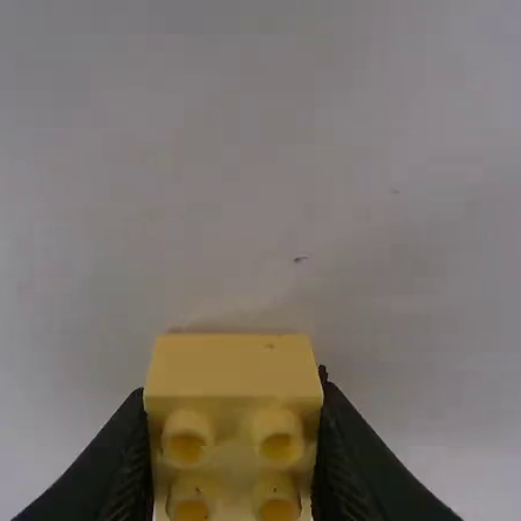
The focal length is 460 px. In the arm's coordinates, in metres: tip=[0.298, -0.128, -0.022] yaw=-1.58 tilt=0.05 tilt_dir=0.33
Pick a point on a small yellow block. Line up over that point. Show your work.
Small yellow block: at (233, 364)
Where the gripper would land: (233, 410)
Offset right in the image ≈ 0.001 m
Offset up in the image ≈ 0.012 m
Image right, in the arm's axes = (cos(yaw), sin(yaw)) = (cos(-1.58), sin(-1.58)) = (-0.009, -1.000)
Image up, in the arm's axes = (-sin(yaw), cos(yaw)) = (1.000, -0.009)
Move = offset right × image right + offset up × image up = 0.001 × (-0.009, -1.000) + 0.012 × (1.000, -0.009) = (0.012, -0.001) m
Target = tip + move = (0.298, -0.128) + (0.012, -0.001) = (0.310, -0.129) m
Distance to move = √(0.012² + (-0.001)²) = 0.012 m
Lined up before the move (within 0.02 m)? 0.012 < 0.02, so yes
